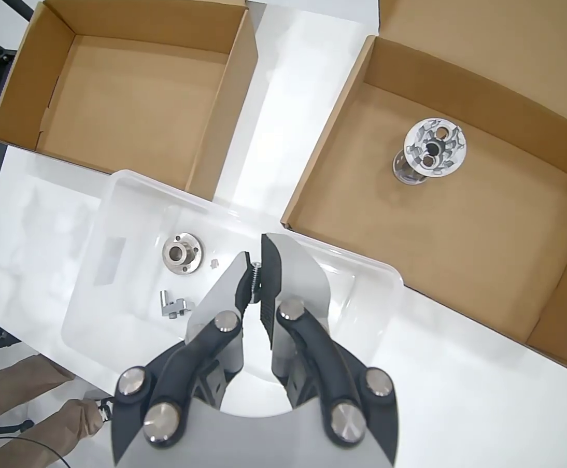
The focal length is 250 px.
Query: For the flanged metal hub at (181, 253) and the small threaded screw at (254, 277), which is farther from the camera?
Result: Between the flanged metal hub at (181, 253) and the small threaded screw at (254, 277), the more distant from the lens is the flanged metal hub.
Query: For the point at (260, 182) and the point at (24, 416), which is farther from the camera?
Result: Between the point at (260, 182) and the point at (24, 416), the more distant from the lens is the point at (24, 416).
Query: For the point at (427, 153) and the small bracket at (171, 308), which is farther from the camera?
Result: Between the point at (427, 153) and the small bracket at (171, 308), the more distant from the lens is the small bracket at (171, 308).
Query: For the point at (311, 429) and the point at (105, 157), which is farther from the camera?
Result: Between the point at (311, 429) and the point at (105, 157), the more distant from the lens is the point at (105, 157).
